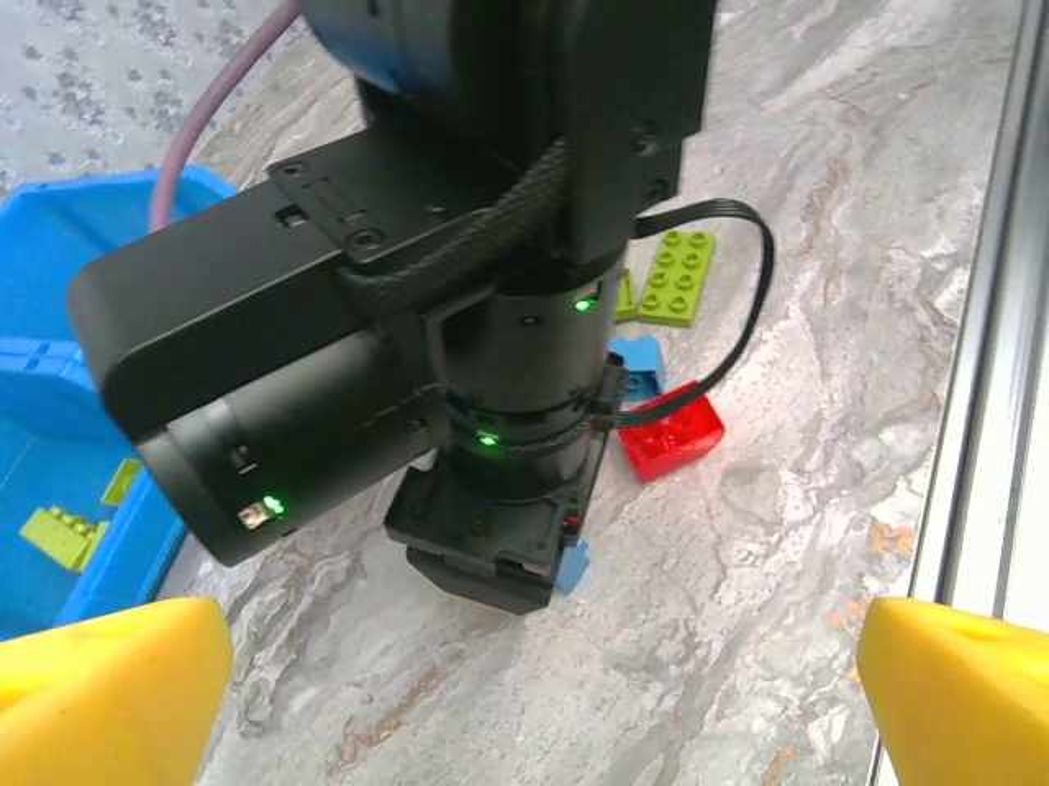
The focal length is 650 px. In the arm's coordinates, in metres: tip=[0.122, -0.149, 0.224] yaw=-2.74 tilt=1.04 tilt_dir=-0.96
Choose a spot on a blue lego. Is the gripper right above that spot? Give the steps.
Blue lego: at (581, 565)
Where the gripper would land: (714, 737)
Gap right in the image ≈ -0.053 m
Gap up in the image ≈ 0.076 m
Image right, in the arm's axes = (cos(yaw), sin(yaw)) = (cos(-2.74), sin(-2.74)) = (-0.920, -0.391)
Image up, in the arm's axes = (-sin(yaw), cos(yaw)) = (0.391, -0.920)
Move = gap right × image right + gap up × image up = -0.053 × (-0.920, -0.391) + 0.076 × (0.391, -0.920) = (0.078, -0.049) m
Goal = tip + move = (0.122, -0.149) + (0.078, -0.049) = (0.200, -0.198) m
Length of the move = √(0.078² + (-0.049)²) = 0.092 m
Lined up (within 0.02 m)? 0.092 ≥ 0.02, so no
